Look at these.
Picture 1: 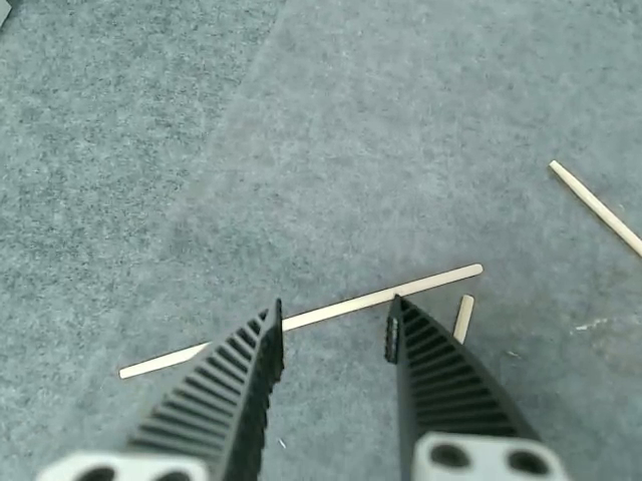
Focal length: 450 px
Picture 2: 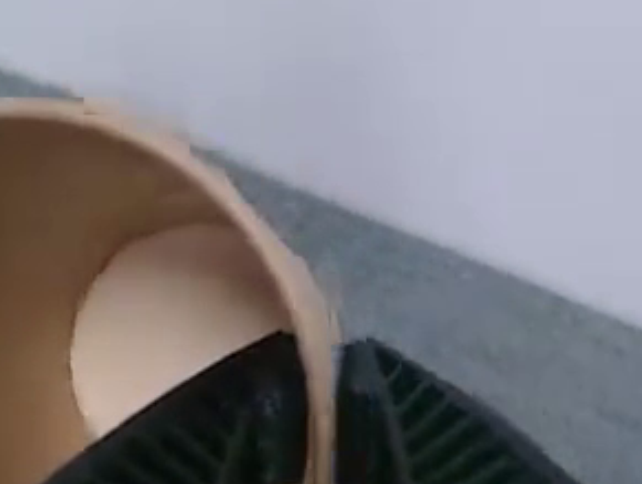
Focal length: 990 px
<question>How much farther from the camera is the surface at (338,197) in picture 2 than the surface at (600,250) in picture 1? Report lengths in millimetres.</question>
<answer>305</answer>
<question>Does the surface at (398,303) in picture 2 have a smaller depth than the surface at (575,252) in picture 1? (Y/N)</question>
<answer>N</answer>
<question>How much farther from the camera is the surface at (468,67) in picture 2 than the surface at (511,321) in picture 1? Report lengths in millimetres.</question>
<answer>249</answer>
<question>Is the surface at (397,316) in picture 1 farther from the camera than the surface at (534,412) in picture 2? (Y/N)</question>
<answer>N</answer>
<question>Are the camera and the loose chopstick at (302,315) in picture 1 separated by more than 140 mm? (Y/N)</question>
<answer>Y</answer>
